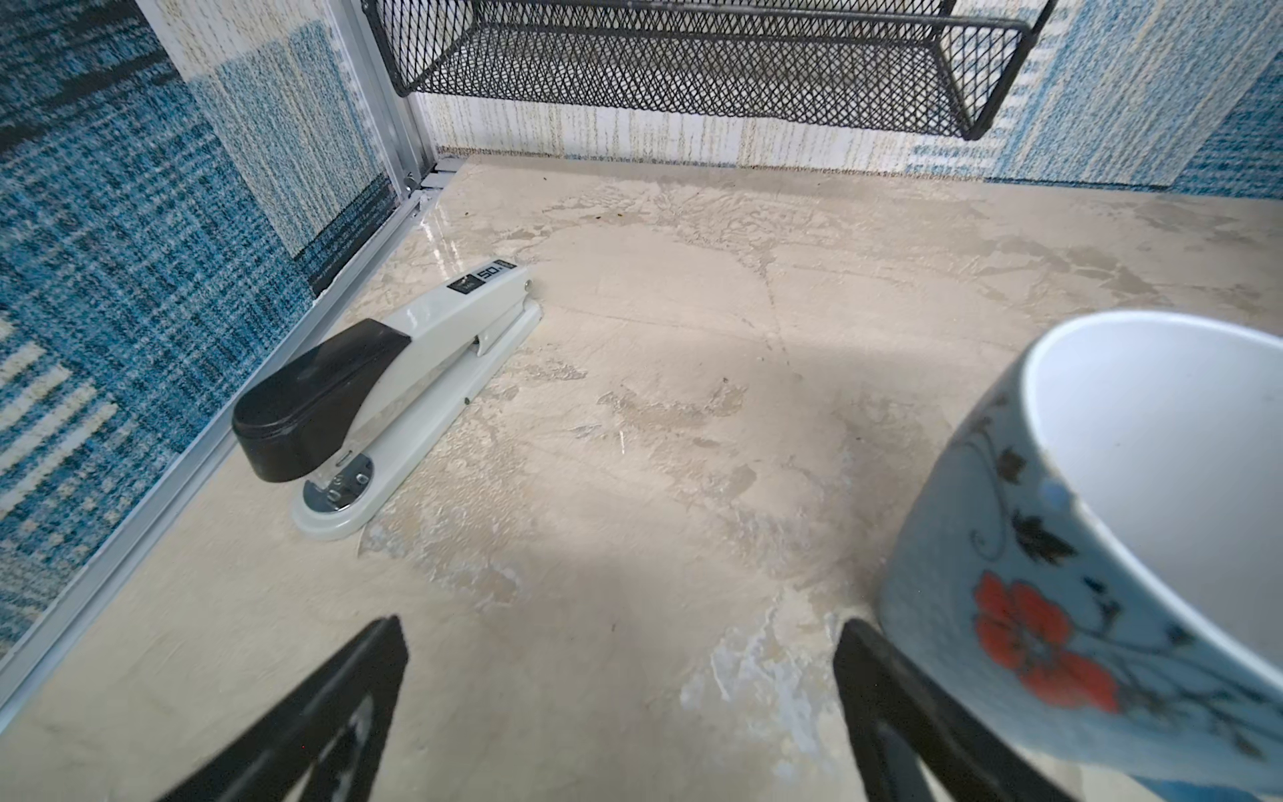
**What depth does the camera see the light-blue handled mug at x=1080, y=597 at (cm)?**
Roughly 8 cm.

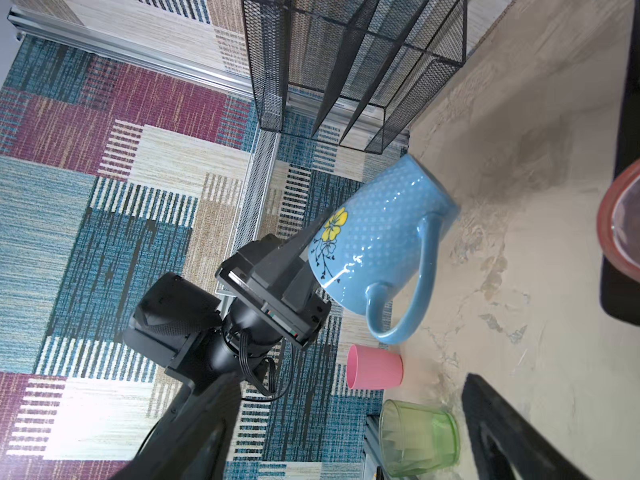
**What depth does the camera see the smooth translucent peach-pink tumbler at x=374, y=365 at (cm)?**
Roughly 54 cm.

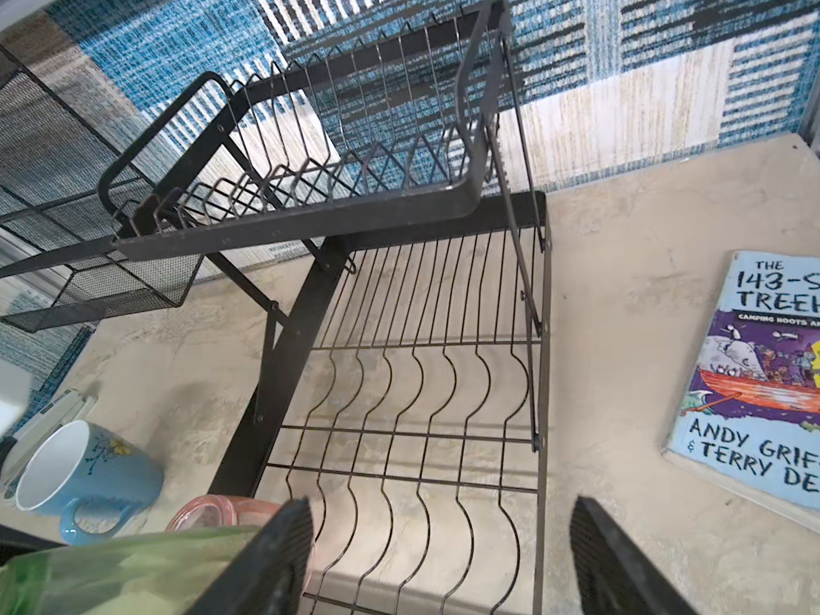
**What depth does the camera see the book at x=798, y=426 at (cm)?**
Roughly 27 cm.

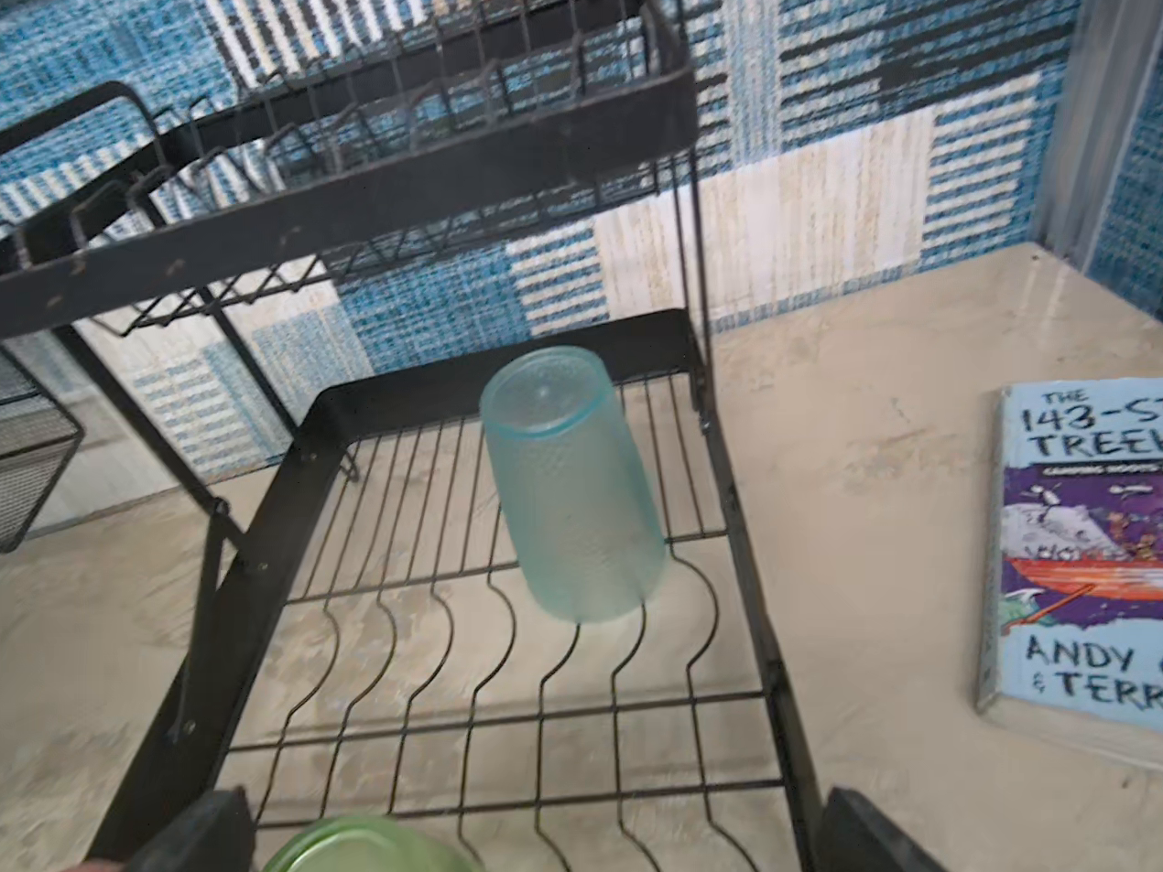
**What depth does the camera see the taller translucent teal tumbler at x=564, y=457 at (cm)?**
Roughly 26 cm.

